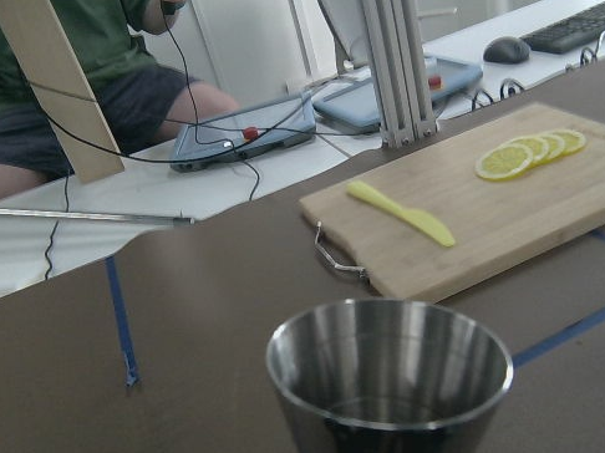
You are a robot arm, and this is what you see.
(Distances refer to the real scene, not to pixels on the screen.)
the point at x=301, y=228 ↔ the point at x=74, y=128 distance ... 75.1 centimetres
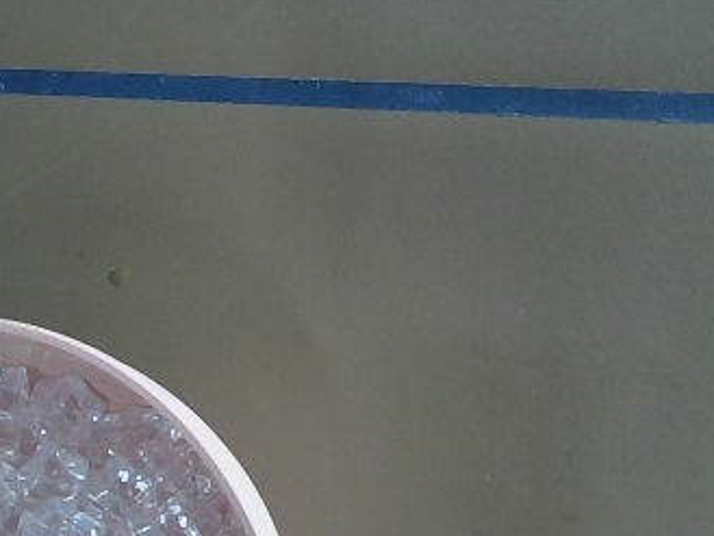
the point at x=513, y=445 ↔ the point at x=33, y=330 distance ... 16.6 centimetres
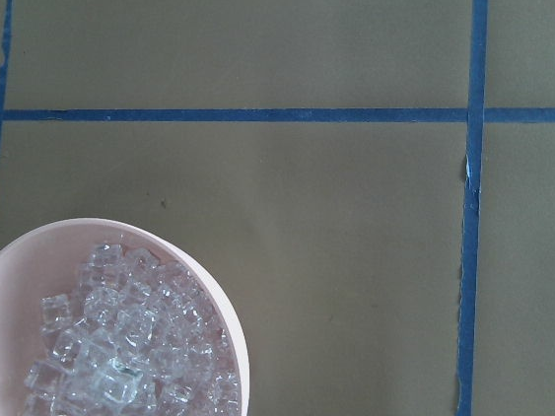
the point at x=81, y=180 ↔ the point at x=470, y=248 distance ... 31.7 centimetres
